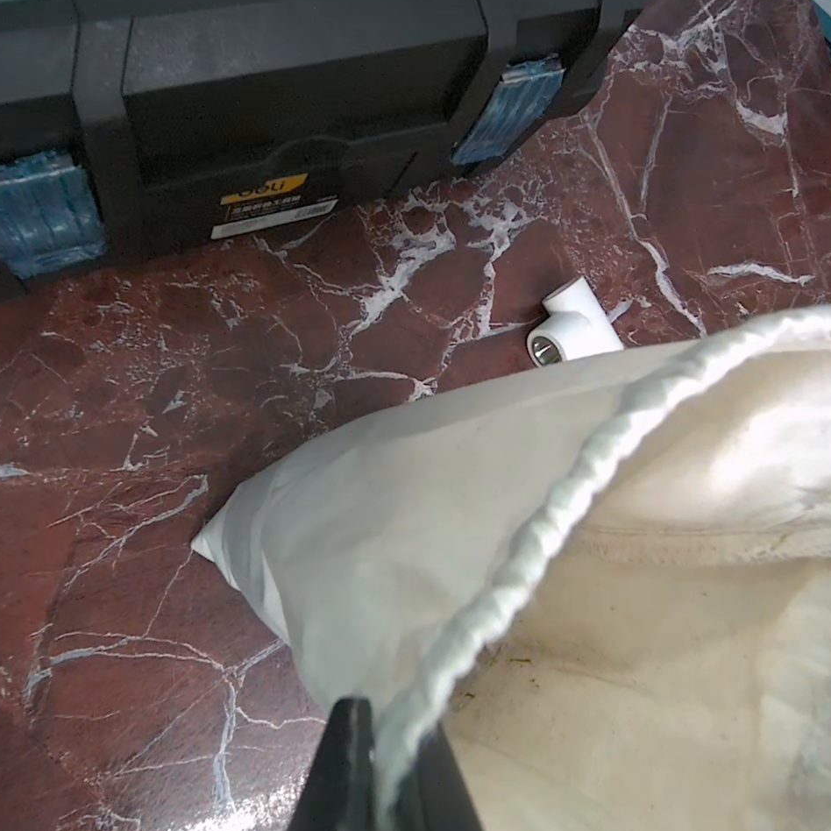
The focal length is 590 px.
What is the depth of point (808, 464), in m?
0.13
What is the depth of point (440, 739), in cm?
8.0
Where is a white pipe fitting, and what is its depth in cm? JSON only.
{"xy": [576, 334], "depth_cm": 42.5}
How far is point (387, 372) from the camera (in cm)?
41.4
